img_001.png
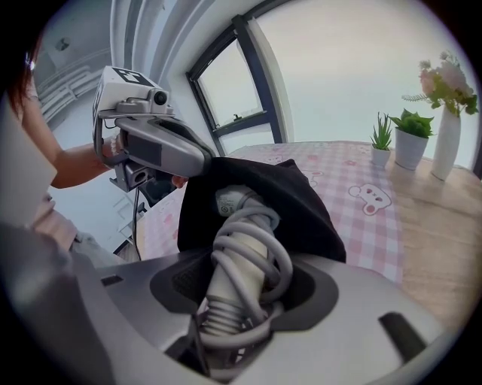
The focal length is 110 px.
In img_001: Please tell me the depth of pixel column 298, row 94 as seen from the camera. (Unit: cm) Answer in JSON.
{"answer_cm": 62.6}
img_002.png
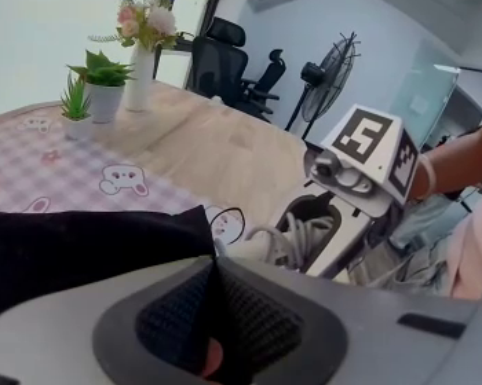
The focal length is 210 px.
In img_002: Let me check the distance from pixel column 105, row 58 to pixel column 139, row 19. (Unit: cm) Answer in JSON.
{"answer_cm": 12.5}
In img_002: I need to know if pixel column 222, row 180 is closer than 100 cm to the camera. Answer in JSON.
{"answer": true}
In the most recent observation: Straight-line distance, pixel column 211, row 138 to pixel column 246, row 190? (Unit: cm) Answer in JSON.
{"answer_cm": 21.6}
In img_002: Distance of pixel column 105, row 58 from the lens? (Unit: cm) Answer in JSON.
{"answer_cm": 36.1}
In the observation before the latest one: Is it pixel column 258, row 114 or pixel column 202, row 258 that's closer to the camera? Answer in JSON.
{"answer": "pixel column 202, row 258"}
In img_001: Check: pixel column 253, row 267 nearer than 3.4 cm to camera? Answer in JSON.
{"answer": false}
